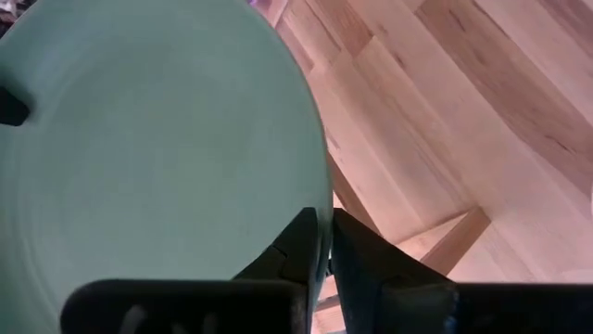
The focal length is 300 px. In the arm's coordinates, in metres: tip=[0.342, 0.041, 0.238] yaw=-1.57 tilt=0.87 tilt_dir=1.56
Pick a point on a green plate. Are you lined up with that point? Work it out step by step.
Green plate: at (163, 168)
Spot straight below the gripper: (529, 129)
Error right in the picture ~ -0.087 m
Error up in the picture ~ 0.004 m
Picture right, in the arm's axes = (cos(yaw), sin(yaw)) = (cos(-1.57), sin(-1.57)) = (0.001, -1.000)
Picture up, in the arm's axes = (-sin(yaw), cos(yaw)) = (1.000, 0.001)
Move = error right * picture right + error up * picture up = -0.087 * (0.001, -1.000) + 0.004 * (1.000, 0.001) = (0.004, 0.087) m
Target = tip + move = (0.342, 0.041) + (0.004, 0.087) = (0.346, 0.128) m
Distance to move = sqrt(0.004**2 + 0.087**2) = 0.087 m
Lined up (within 0.02 m)? 0.087 >= 0.02, so no
